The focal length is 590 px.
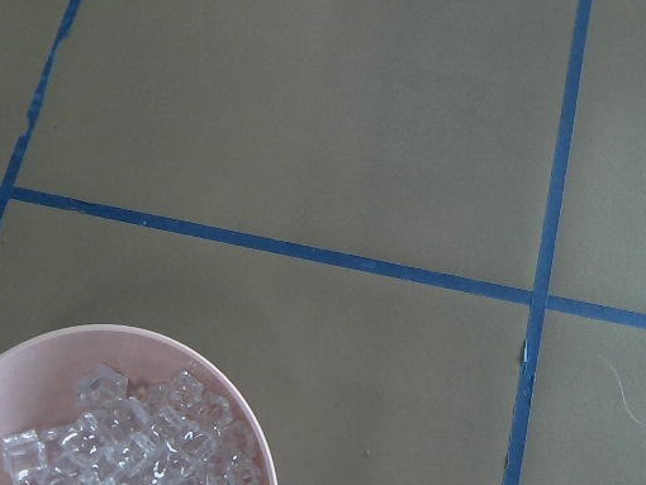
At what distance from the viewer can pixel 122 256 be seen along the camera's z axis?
434mm

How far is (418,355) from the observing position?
0.398 m

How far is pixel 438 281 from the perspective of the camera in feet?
1.343

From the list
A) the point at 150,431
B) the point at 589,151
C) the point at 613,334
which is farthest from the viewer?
the point at 589,151

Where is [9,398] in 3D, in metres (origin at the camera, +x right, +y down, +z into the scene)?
(-0.183, 0.091, 0.346)

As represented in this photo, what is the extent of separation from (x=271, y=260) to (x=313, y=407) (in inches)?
4.22

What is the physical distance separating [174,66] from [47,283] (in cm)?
19.1

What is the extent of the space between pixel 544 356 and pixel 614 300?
6.3 cm

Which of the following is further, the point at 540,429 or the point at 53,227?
the point at 53,227

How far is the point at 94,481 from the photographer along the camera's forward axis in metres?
0.349

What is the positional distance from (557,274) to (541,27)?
194 mm

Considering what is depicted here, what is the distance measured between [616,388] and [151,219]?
0.347 m

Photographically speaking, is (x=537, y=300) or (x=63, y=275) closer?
(x=537, y=300)

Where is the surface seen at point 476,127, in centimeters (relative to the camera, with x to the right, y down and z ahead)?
(11.5, -8.6, 43.4)

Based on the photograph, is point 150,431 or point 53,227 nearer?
point 150,431

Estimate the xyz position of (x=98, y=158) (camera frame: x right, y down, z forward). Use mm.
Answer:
(-171, -64, 454)

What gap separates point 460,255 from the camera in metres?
0.412

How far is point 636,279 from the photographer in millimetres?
398

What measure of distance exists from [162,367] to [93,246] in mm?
126

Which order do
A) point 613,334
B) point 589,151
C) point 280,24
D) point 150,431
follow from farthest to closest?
1. point 280,24
2. point 589,151
3. point 613,334
4. point 150,431

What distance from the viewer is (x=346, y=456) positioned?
0.386 meters

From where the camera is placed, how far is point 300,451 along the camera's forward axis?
39.0 centimetres

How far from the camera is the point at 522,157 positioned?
0.426 meters
